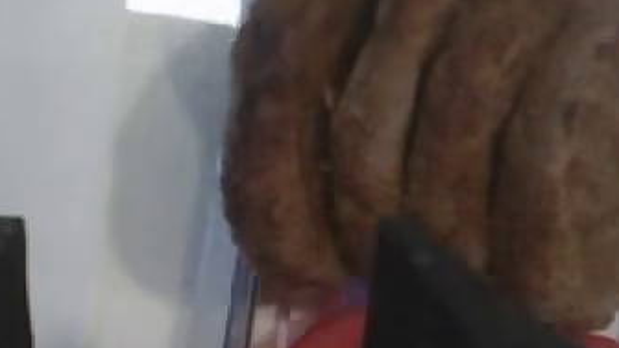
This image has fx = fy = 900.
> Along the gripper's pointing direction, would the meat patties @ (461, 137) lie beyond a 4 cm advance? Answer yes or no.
Yes.
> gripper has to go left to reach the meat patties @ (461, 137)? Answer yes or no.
No.
